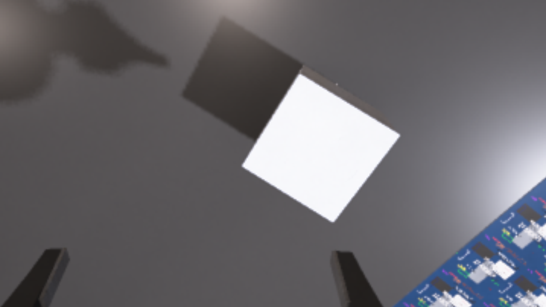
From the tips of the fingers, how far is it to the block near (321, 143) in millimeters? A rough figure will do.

82 mm.

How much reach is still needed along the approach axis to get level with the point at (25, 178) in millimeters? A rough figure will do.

136 mm.

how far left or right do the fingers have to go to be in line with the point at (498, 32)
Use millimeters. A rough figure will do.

Right 146 mm.

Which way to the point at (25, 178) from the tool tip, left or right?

Left.

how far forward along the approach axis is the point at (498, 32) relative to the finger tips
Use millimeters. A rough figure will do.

110 mm.

